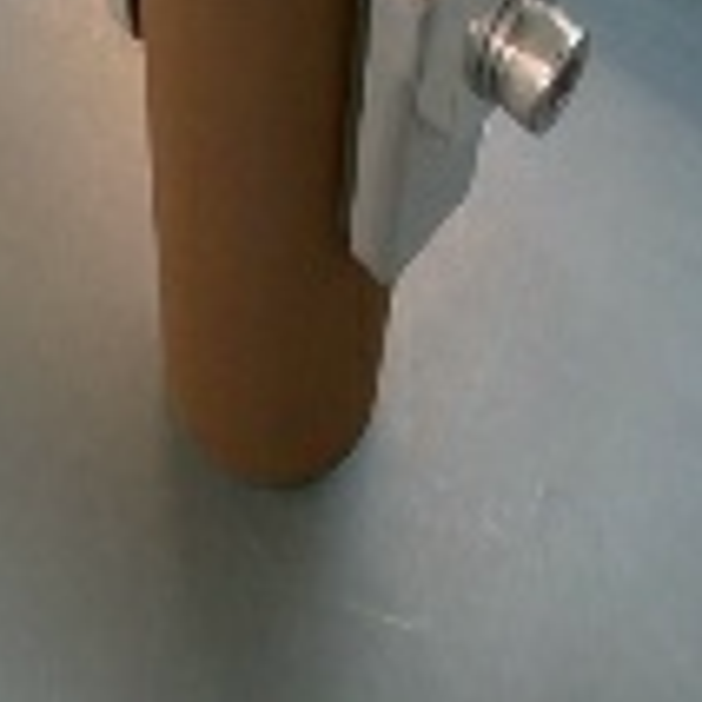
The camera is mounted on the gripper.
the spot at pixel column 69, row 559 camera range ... 17.3cm
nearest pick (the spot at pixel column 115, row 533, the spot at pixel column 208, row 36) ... the spot at pixel column 208, row 36
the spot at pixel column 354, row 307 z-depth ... 15.9cm
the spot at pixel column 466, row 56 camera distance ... 11.4cm
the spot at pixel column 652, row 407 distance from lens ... 19.9cm
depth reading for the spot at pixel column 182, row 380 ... 17.7cm
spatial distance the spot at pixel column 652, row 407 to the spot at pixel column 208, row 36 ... 11.2cm
